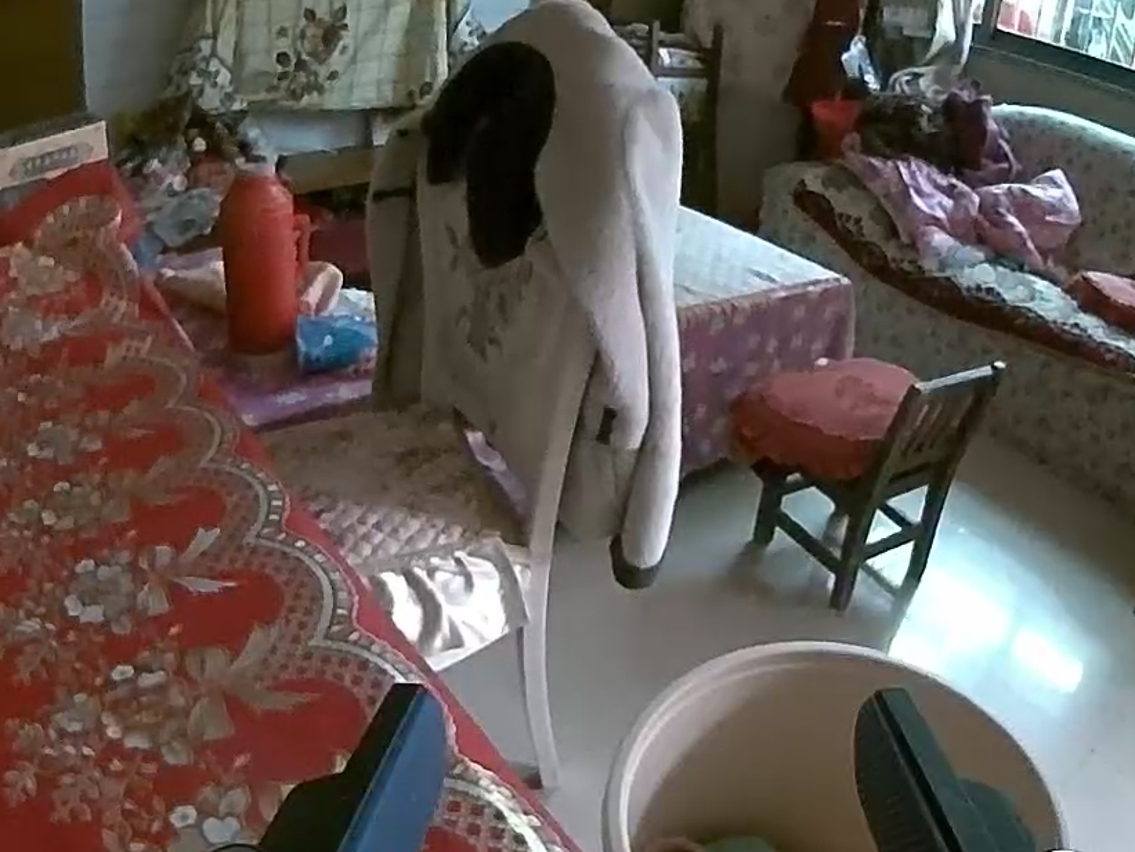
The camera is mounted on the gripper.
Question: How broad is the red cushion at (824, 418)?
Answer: Roughly 27.9 cm.

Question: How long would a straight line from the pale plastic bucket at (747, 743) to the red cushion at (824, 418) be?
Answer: Roughly 104.8 cm.

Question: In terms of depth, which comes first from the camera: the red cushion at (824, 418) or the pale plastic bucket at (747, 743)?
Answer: The pale plastic bucket.

